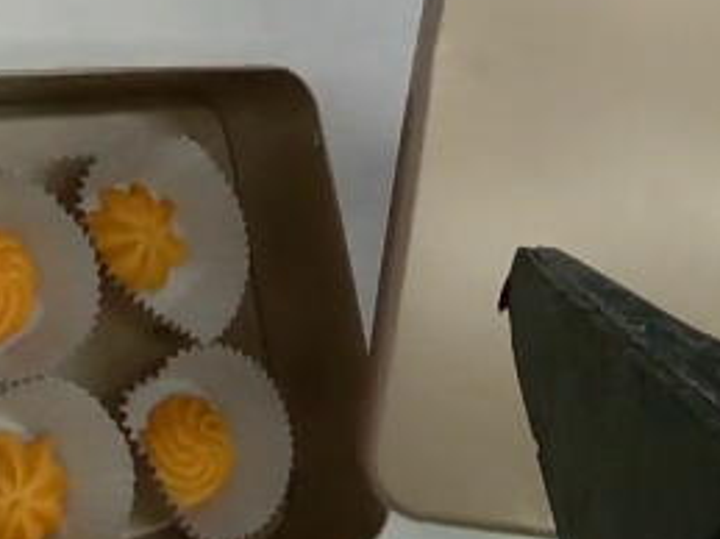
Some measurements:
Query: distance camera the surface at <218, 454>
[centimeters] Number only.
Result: 41.8
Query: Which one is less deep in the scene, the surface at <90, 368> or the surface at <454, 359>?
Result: surface at <454, 359>
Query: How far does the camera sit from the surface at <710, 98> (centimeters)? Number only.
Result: 33.6
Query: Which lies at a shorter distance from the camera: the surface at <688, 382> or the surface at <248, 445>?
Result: surface at <688, 382>
